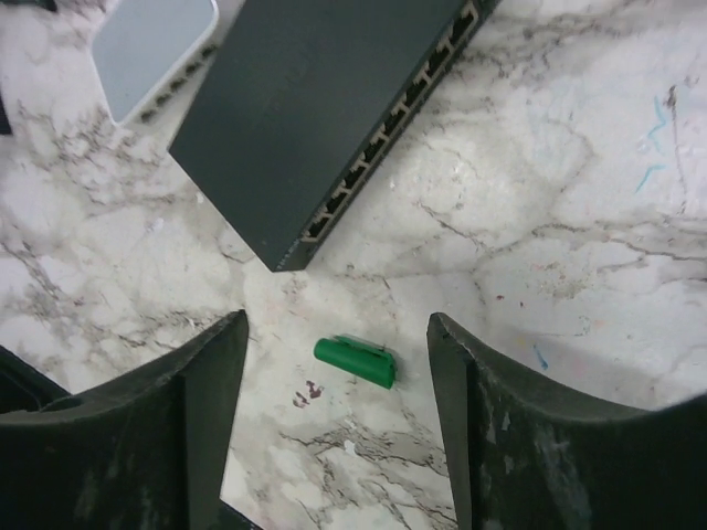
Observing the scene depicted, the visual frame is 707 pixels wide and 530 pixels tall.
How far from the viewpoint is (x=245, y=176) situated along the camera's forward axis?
210mm

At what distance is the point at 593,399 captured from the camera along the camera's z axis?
78 mm

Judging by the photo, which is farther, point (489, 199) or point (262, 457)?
point (262, 457)

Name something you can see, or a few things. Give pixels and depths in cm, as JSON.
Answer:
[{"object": "green cap", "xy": [354, 361], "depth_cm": 20.1}]

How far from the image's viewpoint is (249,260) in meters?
0.244

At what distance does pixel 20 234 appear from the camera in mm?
372

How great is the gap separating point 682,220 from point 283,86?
16.7 centimetres

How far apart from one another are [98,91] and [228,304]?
0.635 ft

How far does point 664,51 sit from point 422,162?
9.3cm

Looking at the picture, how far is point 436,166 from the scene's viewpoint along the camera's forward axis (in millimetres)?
189

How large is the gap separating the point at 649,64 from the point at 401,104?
0.291ft

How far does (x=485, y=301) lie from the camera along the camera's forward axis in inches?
7.13

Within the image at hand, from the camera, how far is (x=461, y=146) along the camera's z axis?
184 mm

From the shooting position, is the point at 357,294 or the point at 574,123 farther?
the point at 357,294

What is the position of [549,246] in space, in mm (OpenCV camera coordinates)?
(75, -8, 168)

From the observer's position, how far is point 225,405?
0.119 m

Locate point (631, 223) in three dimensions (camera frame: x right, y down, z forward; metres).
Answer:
(0.099, -0.016, 0.155)

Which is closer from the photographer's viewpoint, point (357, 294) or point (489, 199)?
point (489, 199)
